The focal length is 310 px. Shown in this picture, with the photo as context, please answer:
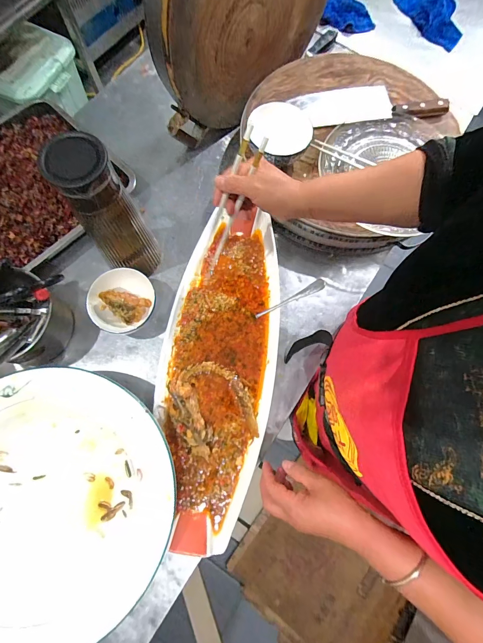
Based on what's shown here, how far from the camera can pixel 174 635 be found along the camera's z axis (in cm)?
116.5

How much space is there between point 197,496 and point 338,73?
906 millimetres

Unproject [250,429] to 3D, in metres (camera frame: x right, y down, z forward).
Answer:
(0.015, 0.188, 0.531)

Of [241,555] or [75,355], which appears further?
[241,555]

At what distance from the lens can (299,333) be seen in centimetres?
61.7

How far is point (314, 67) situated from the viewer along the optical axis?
680 mm

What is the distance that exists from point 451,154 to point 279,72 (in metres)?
0.500

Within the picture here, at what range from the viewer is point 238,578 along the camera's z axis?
43.72 inches

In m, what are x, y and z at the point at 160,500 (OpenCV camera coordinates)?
(-0.122, 0.271, 0.464)

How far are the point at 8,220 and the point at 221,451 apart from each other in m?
0.602

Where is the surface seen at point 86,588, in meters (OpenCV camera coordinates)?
(-0.228, 0.393, 0.450)

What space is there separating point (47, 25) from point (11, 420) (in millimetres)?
1640

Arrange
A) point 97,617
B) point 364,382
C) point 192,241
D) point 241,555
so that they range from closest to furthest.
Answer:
point 364,382
point 97,617
point 192,241
point 241,555

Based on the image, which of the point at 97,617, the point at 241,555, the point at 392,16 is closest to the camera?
the point at 97,617

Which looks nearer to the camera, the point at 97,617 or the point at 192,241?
the point at 97,617

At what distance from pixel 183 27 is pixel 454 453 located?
630 millimetres

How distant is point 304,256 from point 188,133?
38.1 cm

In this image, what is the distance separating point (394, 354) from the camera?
0.256 meters

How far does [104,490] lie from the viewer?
1.665 ft

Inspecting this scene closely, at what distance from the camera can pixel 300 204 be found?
42.1 centimetres

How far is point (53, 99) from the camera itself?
4.420ft

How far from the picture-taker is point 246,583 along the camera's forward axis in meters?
1.106

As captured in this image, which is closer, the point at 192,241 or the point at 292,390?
the point at 292,390
